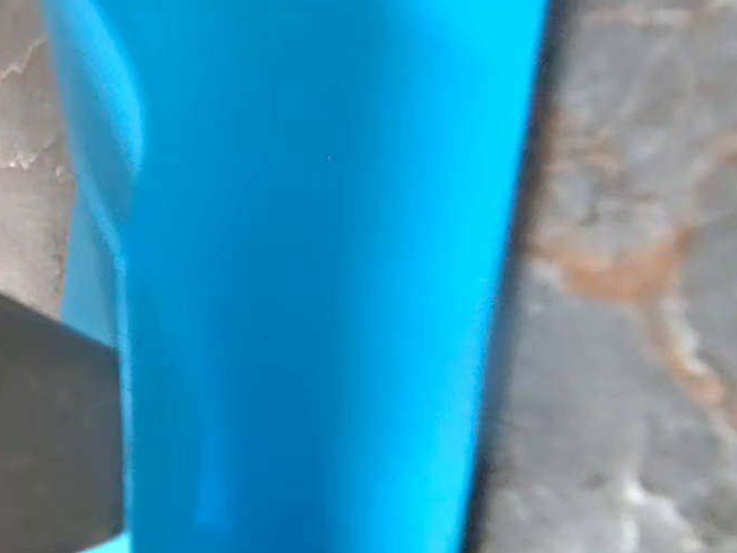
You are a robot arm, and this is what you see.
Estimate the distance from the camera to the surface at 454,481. About 7.4cm from the camera.
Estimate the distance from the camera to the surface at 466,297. About 7.6cm from the camera.
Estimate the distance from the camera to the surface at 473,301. About 7.5cm from the camera.
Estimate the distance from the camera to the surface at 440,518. About 7.4cm from the camera.
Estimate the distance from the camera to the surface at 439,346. About 7.7cm from the camera.
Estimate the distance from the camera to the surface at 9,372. About 5.8cm from the camera.
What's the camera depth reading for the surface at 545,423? Approximately 7.1cm.
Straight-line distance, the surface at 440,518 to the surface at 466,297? The distance is about 2.0cm.
